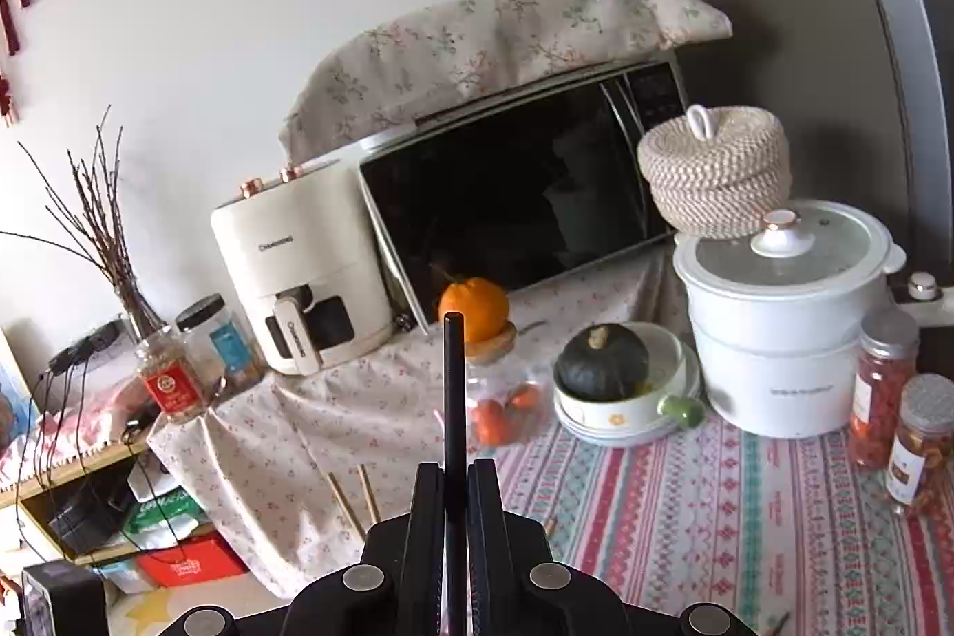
For the green squash at pixel <604, 363>, the width is 10.6 centimetres.
In this photo, of the white pot at pixel <780, 301> and the microwave at pixel <516, 190>, the one closer to the camera is the white pot.
From where the picture was taken, the green squash at pixel <604, 363> is about 52.6 centimetres away.
